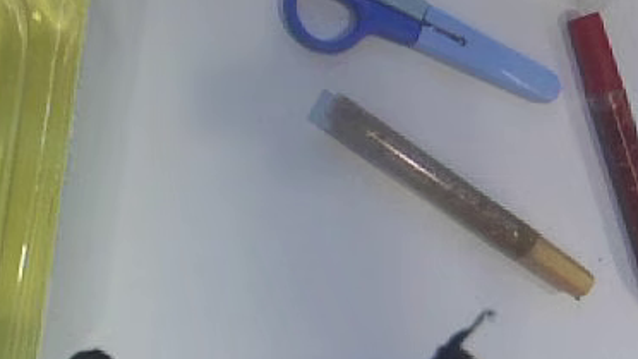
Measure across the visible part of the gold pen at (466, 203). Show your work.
Real span: about 13.4 cm
Edges: (318, 103), (591, 288)
Span in the image = sqrt((591 - 318)^2 + (288 - 103)^2) = 330 px
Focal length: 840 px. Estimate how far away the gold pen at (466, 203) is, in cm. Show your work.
Depth = focal length * real span / span in the image = 840 * 13.4 / 330 = 34.1 cm
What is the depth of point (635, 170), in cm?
35.2
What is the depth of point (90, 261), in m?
0.290
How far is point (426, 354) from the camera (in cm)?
32.8
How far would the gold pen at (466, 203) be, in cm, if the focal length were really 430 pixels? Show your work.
Depth = focal length * real span / span in the image = 430 * 13.4 / 330 = 17.5 cm
